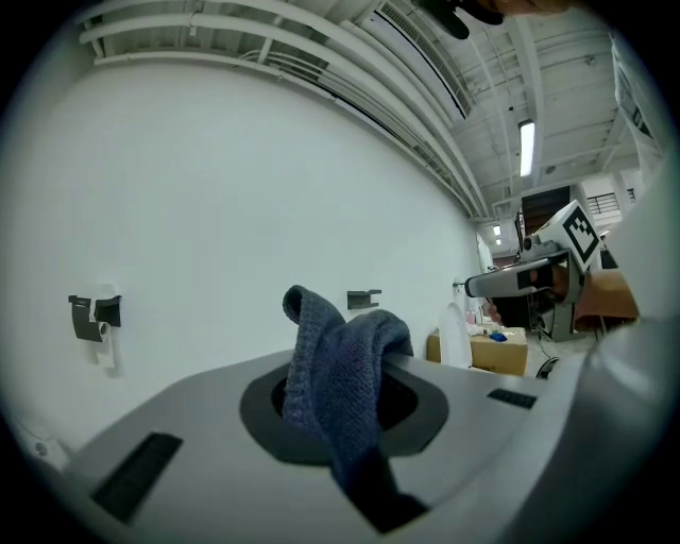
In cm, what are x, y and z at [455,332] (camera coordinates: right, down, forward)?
(81.1, 44.3, 94.2)

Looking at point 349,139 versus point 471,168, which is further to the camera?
point 471,168

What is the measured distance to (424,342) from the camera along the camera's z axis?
4.034 feet

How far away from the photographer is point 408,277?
116.4 cm

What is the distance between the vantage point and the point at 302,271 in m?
0.68

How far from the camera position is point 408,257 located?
3.930 feet

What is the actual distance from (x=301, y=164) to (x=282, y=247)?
465 mm

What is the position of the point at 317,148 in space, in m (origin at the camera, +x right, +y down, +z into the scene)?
(-0.134, -0.713, 0.807)

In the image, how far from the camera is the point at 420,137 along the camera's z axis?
4.262 feet

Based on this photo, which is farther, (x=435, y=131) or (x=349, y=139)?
(x=435, y=131)

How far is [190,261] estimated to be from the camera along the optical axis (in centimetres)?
43.4

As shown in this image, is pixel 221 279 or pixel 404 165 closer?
pixel 221 279

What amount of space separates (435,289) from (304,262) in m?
1.35

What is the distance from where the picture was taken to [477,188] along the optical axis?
6.499ft

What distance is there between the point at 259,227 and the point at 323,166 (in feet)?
1.74

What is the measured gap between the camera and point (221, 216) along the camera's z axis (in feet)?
1.66

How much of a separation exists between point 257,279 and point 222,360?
1.077 ft

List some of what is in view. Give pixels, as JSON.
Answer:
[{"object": "cloth", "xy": [343, 375]}]
